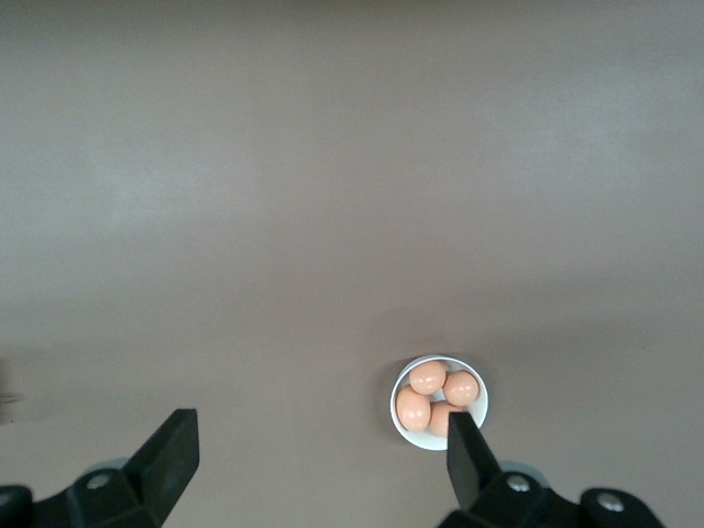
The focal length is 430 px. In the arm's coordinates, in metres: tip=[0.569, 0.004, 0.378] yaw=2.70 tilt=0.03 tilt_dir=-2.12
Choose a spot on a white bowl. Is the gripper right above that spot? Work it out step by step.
White bowl: pixel (424, 439)
Spot straight below the gripper: (342, 287)
Error right in the picture ≈ 0.099 m
Error up in the picture ≈ -0.183 m
Picture right, in the arm's axes = (cos(yaw), sin(yaw)) = (cos(2.70), sin(2.70)) = (-0.904, 0.427)
Picture up, in the arm's axes = (-sin(yaw), cos(yaw)) = (-0.427, -0.904)
Move = error right × picture right + error up × picture up = 0.099 × (-0.904, 0.427) + (-0.183) × (-0.427, -0.904) = (-0.011, 0.208) m
Goal = tip + move = (0.569, 0.004) + (-0.011, 0.208) = (0.558, 0.212) m
Length of the move = √((-0.011)² + 0.208²) = 0.208 m
Lined up (within 0.02 m)? 0.208 ≥ 0.02, so no
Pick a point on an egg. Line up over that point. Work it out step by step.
Egg: pixel (411, 404)
Spot straight below the gripper: (342, 287)
Error right in the picture ≈ 0.083 m
Error up in the picture ≈ -0.138 m
Picture right, in the arm's axes = (cos(yaw), sin(yaw)) = (cos(2.70), sin(2.70)) = (-0.904, 0.427)
Picture up, in the arm's axes = (-sin(yaw), cos(yaw)) = (-0.427, -0.904)
Move = error right × picture right + error up × picture up = 0.083 × (-0.904, 0.427) + (-0.138) × (-0.427, -0.904) = (-0.016, 0.160) m
Goal = tip + move = (0.569, 0.004) + (-0.016, 0.160) = (0.553, 0.164) m
Length of the move = √((-0.016)² + 0.160²) = 0.161 m
Already lined up (within 0.02 m)? 0.161 ≥ 0.02, so no
